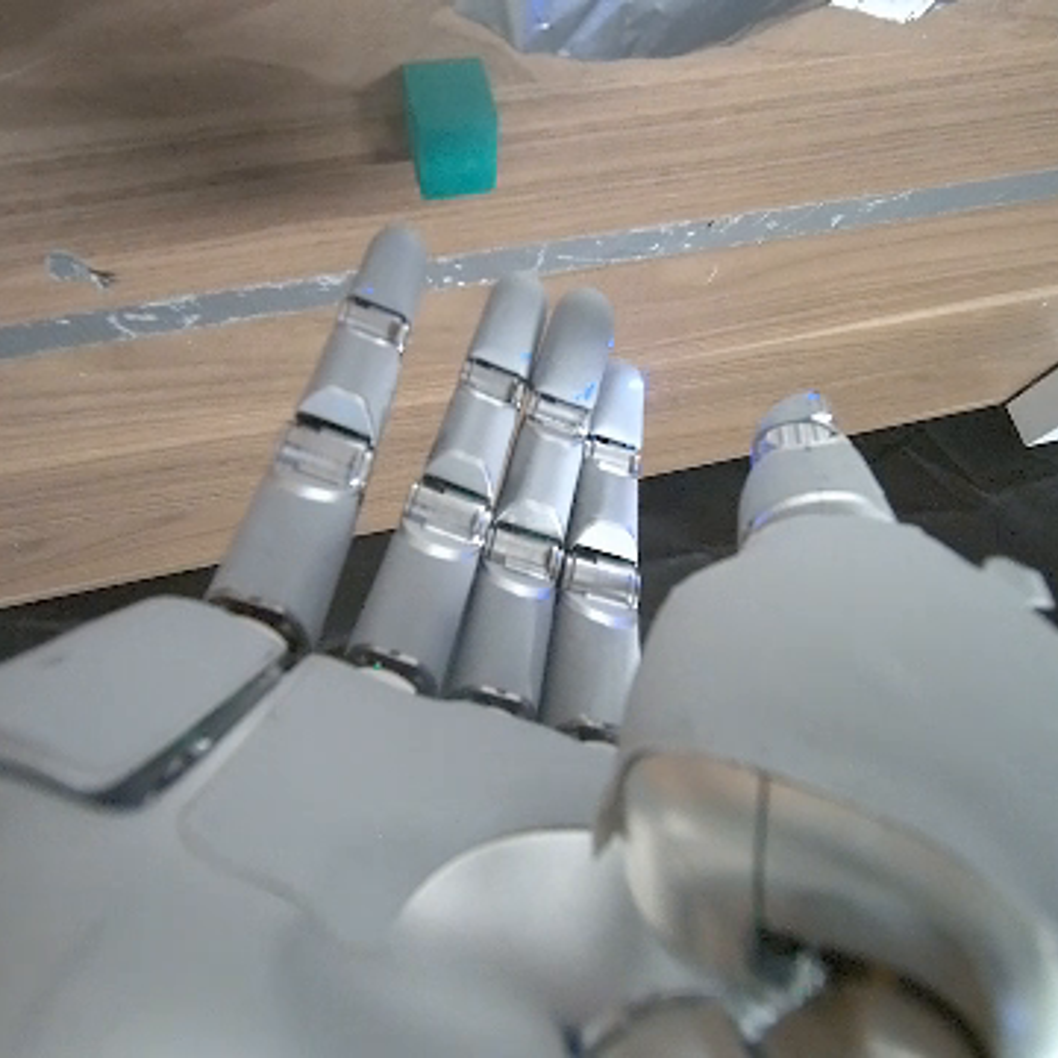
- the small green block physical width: 1.1 inches.
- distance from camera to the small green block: 7.9 inches.
